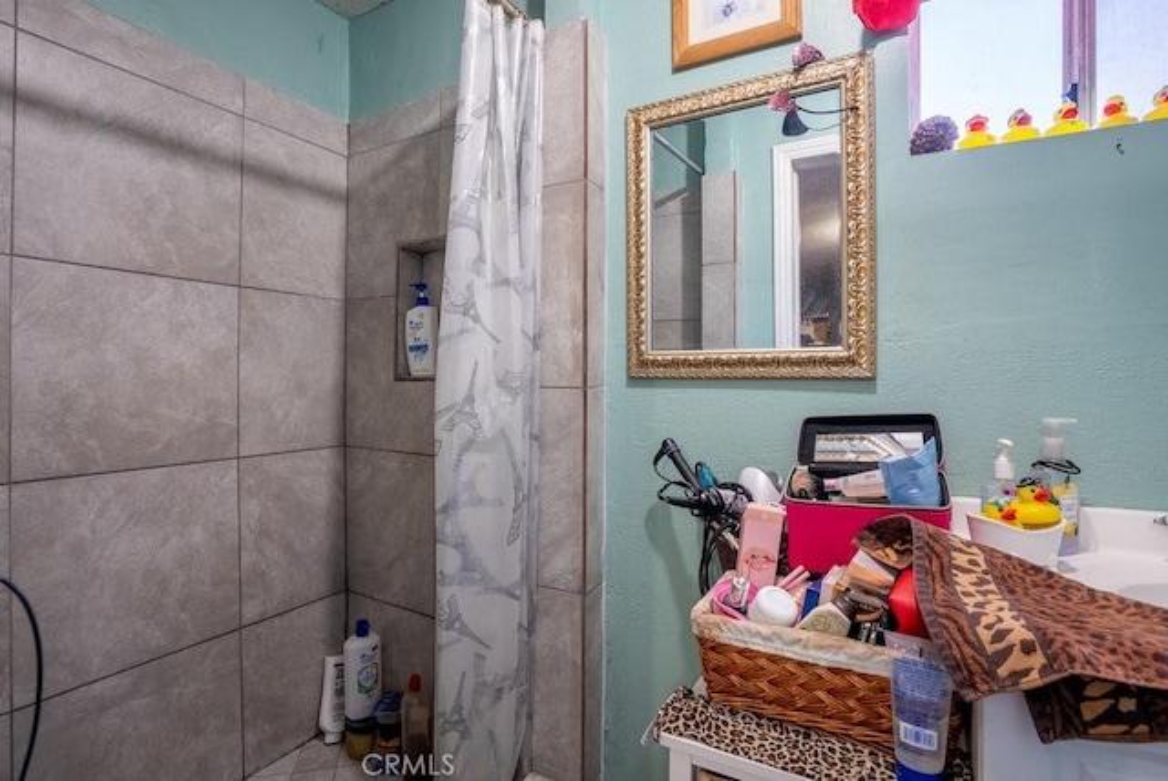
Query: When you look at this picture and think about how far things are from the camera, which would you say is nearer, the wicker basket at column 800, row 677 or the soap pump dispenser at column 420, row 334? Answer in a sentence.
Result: Comparing how far the wicker basket at column 800, row 677 and the soap pump dispenser at column 420, row 334 are from the camera, the nearer is the wicker basket.
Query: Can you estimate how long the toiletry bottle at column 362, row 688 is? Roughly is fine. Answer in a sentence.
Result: The span of the toiletry bottle at column 362, row 688 along its longest direction is 0.3 m.
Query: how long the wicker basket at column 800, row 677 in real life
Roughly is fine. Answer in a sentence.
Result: The estimated length of the wicker basket at column 800, row 677 is 0.4 m.
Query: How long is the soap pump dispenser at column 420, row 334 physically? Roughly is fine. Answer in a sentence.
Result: From one end to the other, the soap pump dispenser at column 420, row 334 is roughly 0.2 m.
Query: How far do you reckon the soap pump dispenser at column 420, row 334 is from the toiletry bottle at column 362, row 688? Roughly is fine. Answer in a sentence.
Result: The vector from the soap pump dispenser at column 420, row 334 to the toiletry bottle at column 362, row 688 has a length of 0.8 m.
